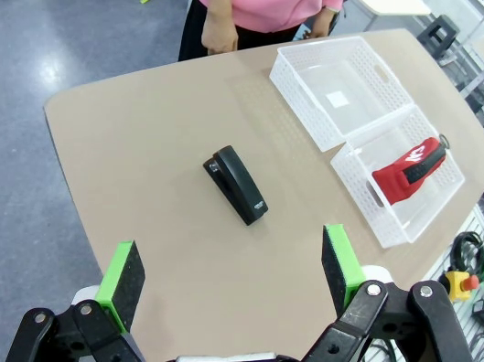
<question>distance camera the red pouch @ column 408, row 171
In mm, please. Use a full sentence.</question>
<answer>The camera sees the red pouch @ column 408, row 171 at a depth of 508 millimetres.</answer>
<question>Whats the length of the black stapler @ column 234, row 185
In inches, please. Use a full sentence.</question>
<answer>The actual length of the black stapler @ column 234, row 185 is close to 4.5 inches.</answer>
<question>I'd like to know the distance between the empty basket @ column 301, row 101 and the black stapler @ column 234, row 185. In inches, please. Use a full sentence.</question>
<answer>In the real scene, the empty basket @ column 301, row 101 and the black stapler @ column 234, row 185 are separated by 9.2 inches, point to point.</answer>
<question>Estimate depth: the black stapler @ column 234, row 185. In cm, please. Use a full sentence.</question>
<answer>From the viewpoint of this photo, the black stapler @ column 234, row 185 is 46.8 centimetres away.</answer>
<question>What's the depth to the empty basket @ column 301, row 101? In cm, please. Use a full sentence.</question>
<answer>In camera coordinates, the empty basket @ column 301, row 101 has a depth of 59.7 centimetres.</answer>
